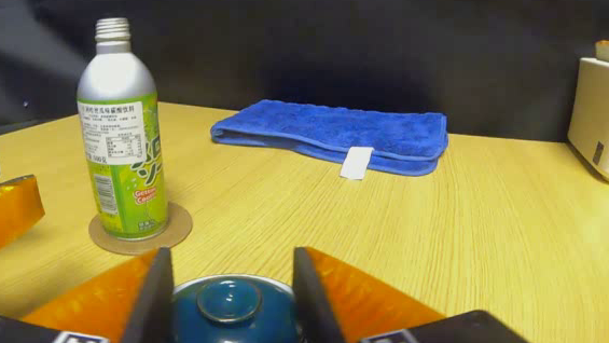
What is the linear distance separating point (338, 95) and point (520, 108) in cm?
33.1

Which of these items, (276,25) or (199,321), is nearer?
(199,321)

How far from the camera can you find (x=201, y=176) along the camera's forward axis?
42.2 cm

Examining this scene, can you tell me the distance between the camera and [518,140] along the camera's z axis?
0.534 metres

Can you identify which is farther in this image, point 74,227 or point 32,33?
point 32,33

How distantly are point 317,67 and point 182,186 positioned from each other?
13.32 inches

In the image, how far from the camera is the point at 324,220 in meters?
0.334

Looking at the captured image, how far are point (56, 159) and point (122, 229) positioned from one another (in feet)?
0.968

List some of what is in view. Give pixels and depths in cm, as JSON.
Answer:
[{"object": "blue teacup lid", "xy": [233, 324], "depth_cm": 11.6}, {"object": "table", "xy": [510, 247], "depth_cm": 27.0}]

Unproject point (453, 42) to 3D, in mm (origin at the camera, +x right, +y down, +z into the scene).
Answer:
(245, -211, 476)

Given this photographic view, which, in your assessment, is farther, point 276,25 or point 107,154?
point 276,25

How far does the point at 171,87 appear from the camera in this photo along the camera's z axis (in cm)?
69.7

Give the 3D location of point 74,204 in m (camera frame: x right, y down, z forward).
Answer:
(-0.243, 0.052, 0.315)

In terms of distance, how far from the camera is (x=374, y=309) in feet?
0.348

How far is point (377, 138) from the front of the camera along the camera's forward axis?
0.496m

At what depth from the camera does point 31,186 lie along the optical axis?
0.434ft

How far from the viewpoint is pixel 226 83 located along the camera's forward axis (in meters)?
0.651

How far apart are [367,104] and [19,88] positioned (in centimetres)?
81.7
